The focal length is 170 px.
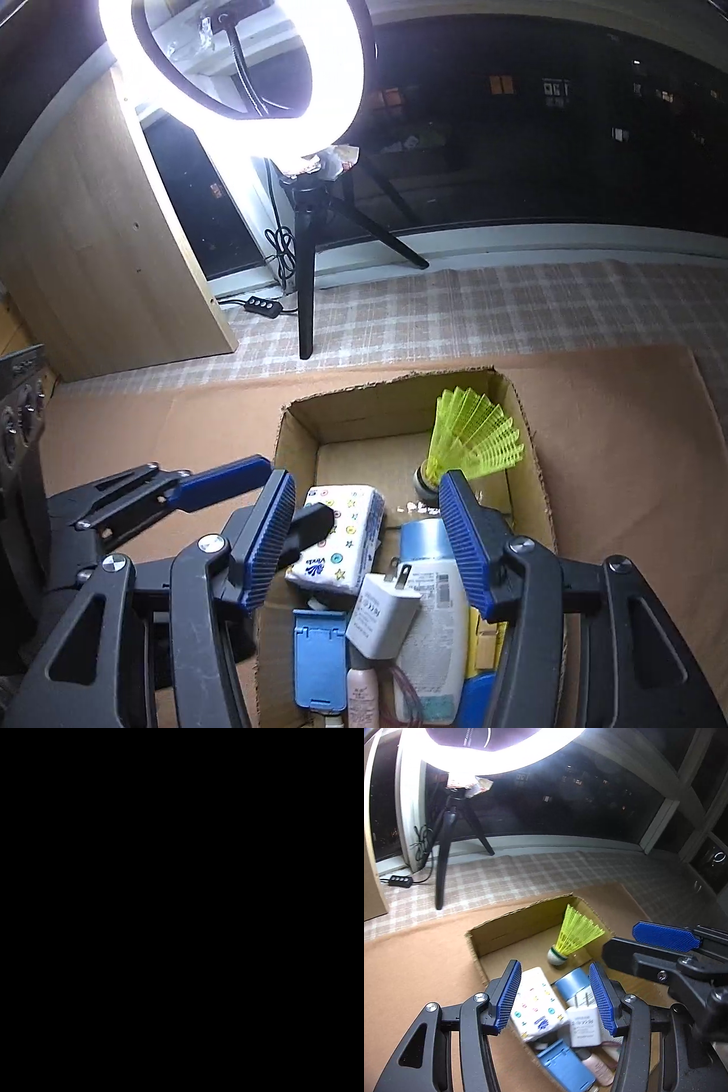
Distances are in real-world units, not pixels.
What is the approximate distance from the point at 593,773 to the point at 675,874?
26.66 inches

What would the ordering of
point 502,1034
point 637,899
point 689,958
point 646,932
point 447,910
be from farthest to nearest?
point 637,899 > point 447,910 > point 502,1034 > point 646,932 > point 689,958

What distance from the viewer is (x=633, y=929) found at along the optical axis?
137mm

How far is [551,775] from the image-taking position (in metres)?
0.332

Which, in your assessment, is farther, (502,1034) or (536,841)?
(536,841)

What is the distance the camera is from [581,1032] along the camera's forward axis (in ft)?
0.492

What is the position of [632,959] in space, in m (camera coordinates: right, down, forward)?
(0.047, 0.027, 0.084)

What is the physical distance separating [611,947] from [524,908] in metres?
0.140

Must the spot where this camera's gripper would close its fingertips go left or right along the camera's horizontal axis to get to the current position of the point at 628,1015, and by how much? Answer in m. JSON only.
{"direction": "right", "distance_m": 0.030}

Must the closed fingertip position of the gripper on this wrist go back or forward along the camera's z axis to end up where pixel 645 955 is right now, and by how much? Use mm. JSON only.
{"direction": "back", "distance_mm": 49}

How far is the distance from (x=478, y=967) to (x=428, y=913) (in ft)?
0.566

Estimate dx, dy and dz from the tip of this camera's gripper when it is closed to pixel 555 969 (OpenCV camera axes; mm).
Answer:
(6, 43, 107)

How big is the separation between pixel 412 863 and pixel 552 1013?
380 millimetres

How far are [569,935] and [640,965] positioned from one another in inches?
5.25

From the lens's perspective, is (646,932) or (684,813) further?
(684,813)

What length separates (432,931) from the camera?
22.6 centimetres

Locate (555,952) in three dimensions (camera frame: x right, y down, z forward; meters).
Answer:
(0.011, 0.054, 0.218)

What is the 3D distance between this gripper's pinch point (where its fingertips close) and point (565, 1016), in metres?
0.072

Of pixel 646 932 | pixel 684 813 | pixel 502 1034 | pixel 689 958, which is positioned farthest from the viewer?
pixel 684 813

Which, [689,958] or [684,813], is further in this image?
[684,813]

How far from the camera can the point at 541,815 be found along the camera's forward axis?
42.0 centimetres

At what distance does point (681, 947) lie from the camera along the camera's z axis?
10.5cm

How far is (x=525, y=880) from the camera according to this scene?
1.174 feet

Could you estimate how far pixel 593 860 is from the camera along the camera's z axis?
0.494m

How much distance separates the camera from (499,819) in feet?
1.239

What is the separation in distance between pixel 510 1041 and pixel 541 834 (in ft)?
1.591

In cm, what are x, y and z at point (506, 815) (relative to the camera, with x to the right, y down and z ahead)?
(-10.0, -23.6, 37.7)
